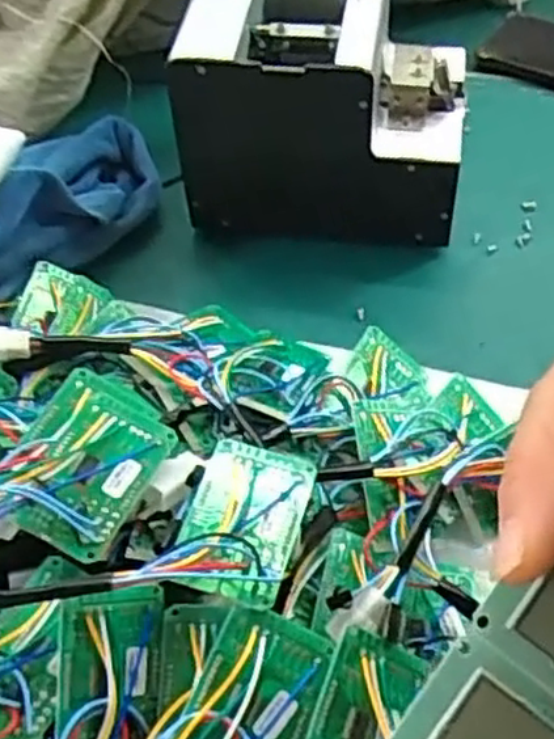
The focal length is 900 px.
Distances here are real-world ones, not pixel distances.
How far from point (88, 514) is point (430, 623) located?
17.4 cm

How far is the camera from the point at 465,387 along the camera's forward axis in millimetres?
514

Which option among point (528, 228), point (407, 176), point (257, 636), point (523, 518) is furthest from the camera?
point (528, 228)

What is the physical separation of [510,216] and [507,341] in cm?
11.1

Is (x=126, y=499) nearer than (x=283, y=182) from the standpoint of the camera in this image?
Yes

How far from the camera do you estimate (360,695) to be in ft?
1.26

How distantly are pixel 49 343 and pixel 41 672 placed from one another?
18.5 centimetres

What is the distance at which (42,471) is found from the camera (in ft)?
1.35

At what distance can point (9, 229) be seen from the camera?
0.57 meters

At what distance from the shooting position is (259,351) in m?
0.52

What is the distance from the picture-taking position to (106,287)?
58.1 cm

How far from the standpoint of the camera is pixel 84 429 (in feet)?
1.43

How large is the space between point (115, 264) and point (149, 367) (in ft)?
0.38

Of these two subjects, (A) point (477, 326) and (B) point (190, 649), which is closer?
(B) point (190, 649)

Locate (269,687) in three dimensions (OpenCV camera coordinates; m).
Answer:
(-0.003, 0.132, 0.377)

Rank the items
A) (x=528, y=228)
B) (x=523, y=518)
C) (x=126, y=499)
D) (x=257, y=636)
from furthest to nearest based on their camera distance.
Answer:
(x=528, y=228) > (x=126, y=499) > (x=257, y=636) > (x=523, y=518)

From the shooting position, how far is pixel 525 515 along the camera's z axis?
230 millimetres

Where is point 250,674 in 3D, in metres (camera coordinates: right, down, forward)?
(-0.011, 0.125, 0.374)

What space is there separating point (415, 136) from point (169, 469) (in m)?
0.28

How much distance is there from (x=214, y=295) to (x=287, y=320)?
56 millimetres

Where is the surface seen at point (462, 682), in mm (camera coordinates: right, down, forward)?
(49, 82, 240)

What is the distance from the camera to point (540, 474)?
23.5 cm

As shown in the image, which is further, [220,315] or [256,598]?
[220,315]
